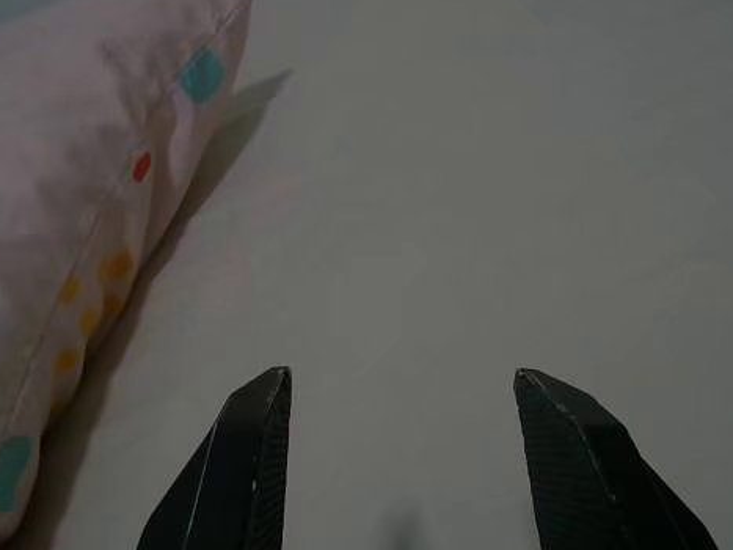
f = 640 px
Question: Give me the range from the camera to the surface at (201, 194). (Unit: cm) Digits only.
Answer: 46.9

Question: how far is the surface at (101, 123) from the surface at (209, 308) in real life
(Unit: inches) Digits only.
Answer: 4.5

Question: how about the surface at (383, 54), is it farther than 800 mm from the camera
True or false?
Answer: False

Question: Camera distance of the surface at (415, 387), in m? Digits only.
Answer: 0.274

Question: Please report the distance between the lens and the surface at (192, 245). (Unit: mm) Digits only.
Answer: 423

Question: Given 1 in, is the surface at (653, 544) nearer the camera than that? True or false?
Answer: False

